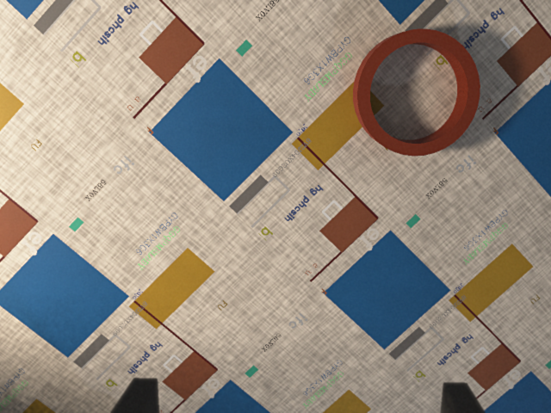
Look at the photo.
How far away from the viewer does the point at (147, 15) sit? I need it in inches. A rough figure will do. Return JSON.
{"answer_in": 16}
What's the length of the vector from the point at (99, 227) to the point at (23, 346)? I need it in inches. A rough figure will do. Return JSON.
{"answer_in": 5}
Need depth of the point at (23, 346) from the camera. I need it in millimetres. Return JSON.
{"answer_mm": 470}
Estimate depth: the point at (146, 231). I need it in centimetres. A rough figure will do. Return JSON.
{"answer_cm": 44}
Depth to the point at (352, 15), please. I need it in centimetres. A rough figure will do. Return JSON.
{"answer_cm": 40}
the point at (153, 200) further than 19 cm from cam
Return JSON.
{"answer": true}
